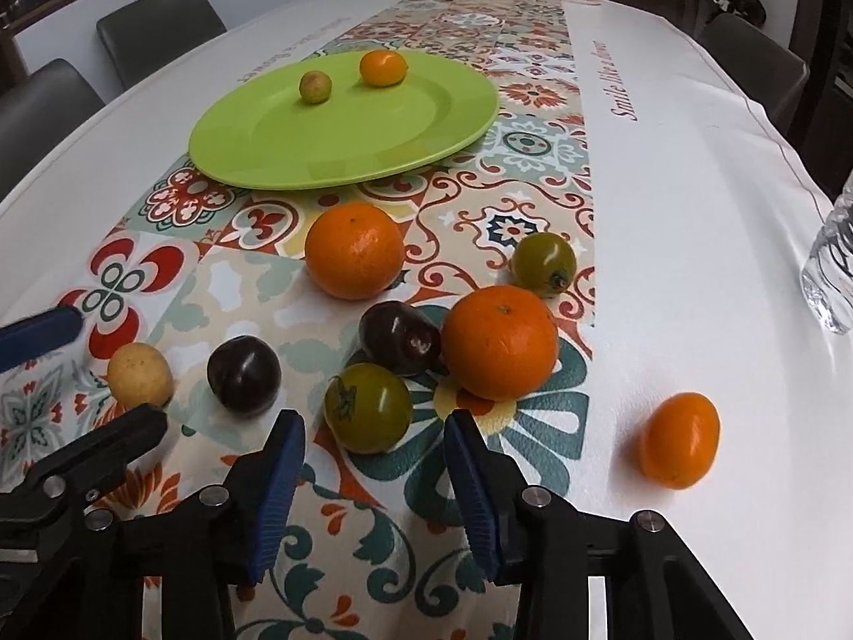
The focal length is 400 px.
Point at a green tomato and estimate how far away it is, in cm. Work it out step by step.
Position in the image: (366, 402)
Edge pixels: (368, 363), (368, 453)
Apparent span = 453 - 363 = 90 px
Real span ~ 2.8 cm
Distance from the camera = focal length * real span / apparent span = 400 * 2.8 / 90 = 12.4 cm
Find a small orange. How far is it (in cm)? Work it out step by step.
Position in the image: (500, 334)
Edge pixels: (500, 285), (500, 400)
Apparent span = 400 - 285 = 115 px
Real span ~ 3.7 cm
Distance from the camera = focal length * real span / apparent span = 400 * 3.7 / 115 = 12.9 cm
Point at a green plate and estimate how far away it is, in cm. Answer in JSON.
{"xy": [257, 139], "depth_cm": 25.9}
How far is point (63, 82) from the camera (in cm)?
57.2
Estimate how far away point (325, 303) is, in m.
0.171
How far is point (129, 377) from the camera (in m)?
0.133
